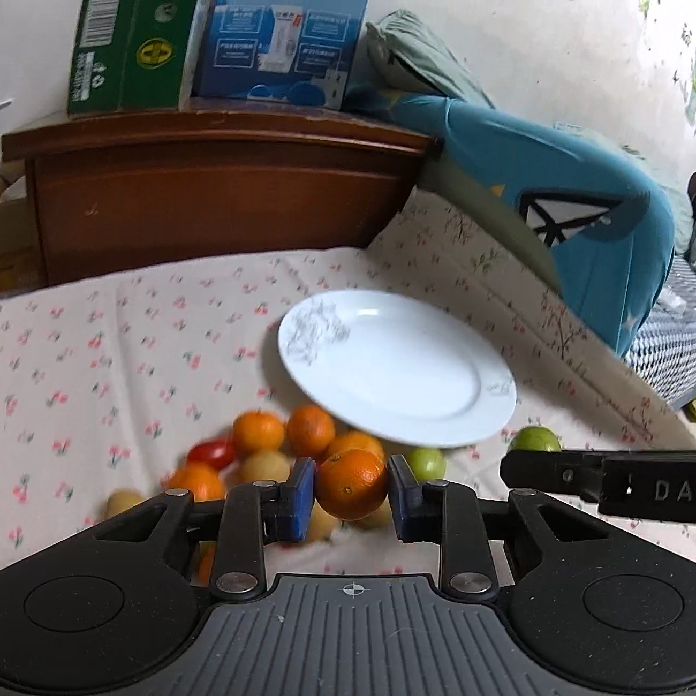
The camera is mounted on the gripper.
1. After turning the image 90 degrees counterclockwise, is the green fruit at pixel 426,462 below or above the small orange fruit at pixel 310,429?
1: below 2: above
2
2. If the arm picks up objects in order from the right of the image to the left, which does it grab first, the green fruit at pixel 426,462 or the small orange fruit at pixel 310,429?
1: the green fruit 2: the small orange fruit
1
3. With sorted(objs, key=lambda o: o.x), would the cherry-print cloth at pixel 66,395 appear after or before a detection at the image's centre column?
1: before 2: after
1
